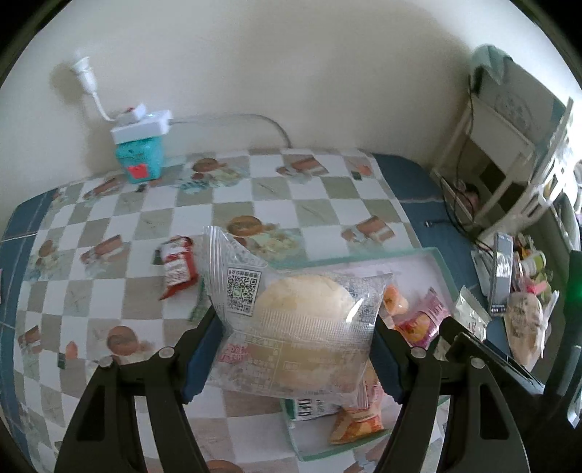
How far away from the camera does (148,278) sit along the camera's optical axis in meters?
0.261

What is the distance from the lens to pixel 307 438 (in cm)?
18.4

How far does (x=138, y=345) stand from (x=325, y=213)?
34.1 cm

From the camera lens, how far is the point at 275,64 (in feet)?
0.968

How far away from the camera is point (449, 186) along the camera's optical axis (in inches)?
19.36

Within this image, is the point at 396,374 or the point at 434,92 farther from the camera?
the point at 434,92

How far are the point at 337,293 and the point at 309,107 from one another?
425mm

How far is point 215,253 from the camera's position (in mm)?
99

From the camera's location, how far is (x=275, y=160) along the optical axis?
0.420 meters

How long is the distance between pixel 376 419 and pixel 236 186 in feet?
1.295

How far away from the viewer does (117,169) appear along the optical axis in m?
0.366

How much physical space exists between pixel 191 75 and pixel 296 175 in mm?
281

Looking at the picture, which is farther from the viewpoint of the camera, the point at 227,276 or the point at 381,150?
the point at 381,150

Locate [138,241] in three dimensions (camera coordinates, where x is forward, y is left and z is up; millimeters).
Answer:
(288, 234, 13)

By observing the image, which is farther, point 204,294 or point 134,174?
point 134,174

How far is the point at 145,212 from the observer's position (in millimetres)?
319

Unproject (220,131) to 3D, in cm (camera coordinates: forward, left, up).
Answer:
(38.8, 13.9, 23.8)

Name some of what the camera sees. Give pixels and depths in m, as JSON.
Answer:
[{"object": "bun pack", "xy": [298, 320], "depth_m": 0.089}, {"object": "checked cloth", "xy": [108, 218], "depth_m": 0.301}, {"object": "tray", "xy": [432, 254], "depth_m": 0.329}, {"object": "red pack", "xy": [177, 263], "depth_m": 0.254}]
